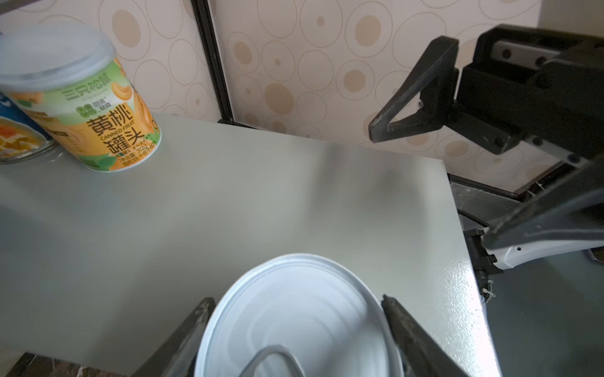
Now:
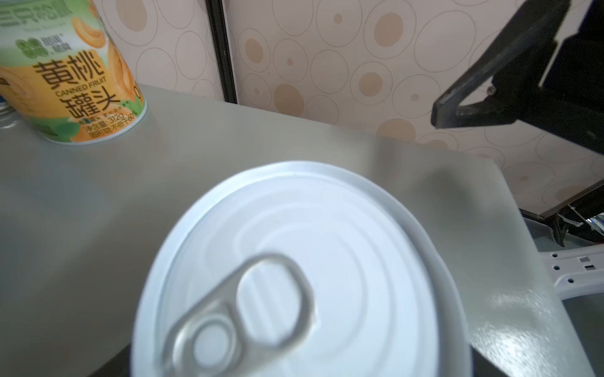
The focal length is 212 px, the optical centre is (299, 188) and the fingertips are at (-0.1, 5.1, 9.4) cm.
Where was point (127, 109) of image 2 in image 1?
[149, 140]
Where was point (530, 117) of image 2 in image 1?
[450, 124]
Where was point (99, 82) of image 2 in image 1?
[129, 125]
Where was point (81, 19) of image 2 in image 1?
[116, 82]
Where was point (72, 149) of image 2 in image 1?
[109, 175]
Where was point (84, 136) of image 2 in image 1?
[118, 165]
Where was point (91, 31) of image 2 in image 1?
[122, 88]
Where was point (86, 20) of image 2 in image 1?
[119, 82]
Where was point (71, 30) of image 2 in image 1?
[111, 92]
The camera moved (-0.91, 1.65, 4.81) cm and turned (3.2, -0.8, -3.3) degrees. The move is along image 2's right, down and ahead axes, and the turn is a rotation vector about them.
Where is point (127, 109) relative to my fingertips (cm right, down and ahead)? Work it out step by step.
Same point in image 1: (149, 140)
Lens distortion: small
With the camera's turn undone = (149, 140) rotated by (-3.2, 0.8, 3.3) degrees = (158, 144)
Disparity in y = 144 - 109 = 35 px
Pixels from centre = 144 - 188 = -44 px
Depth = (focal length * move down - pixels from centre * move ahead) / disparity = (212 * 1.65 - (-44) * 4.81) / 35 = (349.8 - (-211.64)) / 35 = 561.44 / 35 = 16.0 cm
Right of the camera ~ -13.0 cm
Down from the camera ~ -5.6 cm
From the fingertips = (right, down, depth) - fingertips = (-13.0, -5.6, 16.0) - (-0.1, 5.1, 9.4) = (-12.9, -10.7, 6.6) cm
Between the fingers? no
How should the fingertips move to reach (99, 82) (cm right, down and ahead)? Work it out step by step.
Same point in image 1: (129, 125)
Lens distortion: small
With the camera's turn undone = (129, 125) rotated by (-3.2, 0.8, 3.3) degrees = (140, 129)
Disparity in y = 129 - 82 = 47 px
Pixels from centre = 129 - 188 = -59 px
Depth = (focal length * move down - pixels from centre * move ahead) / disparity = (212 * 1.65 - (-59) * 4.81) / 47 = (349.8 - (-283.79)) / 47 = 633.59 / 47 = 13.5 cm
Right of the camera ~ -12.8 cm
Down from the camera ~ -6.3 cm
From the fingertips = (right, down, depth) - fingertips = (-12.8, -6.3, 13.5) - (-0.1, 5.1, 9.4) = (-12.7, -11.4, 4.1) cm
Between the fingers? no
